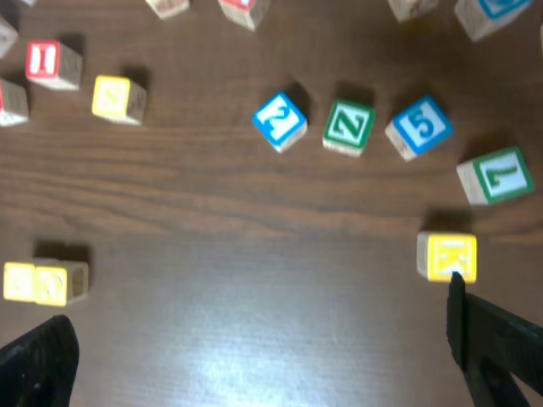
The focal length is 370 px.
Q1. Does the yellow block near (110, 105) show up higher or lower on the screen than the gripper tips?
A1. Higher.

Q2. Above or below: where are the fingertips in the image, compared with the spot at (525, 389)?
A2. Above.

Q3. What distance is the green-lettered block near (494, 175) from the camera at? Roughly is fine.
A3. 238 millimeters.

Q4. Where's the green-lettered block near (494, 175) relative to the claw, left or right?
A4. Right.

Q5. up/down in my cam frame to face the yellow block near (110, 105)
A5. Up.

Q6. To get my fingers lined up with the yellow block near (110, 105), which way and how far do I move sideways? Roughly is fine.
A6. Left 113 millimeters.

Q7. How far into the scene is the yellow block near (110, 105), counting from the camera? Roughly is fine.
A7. 289 millimeters.

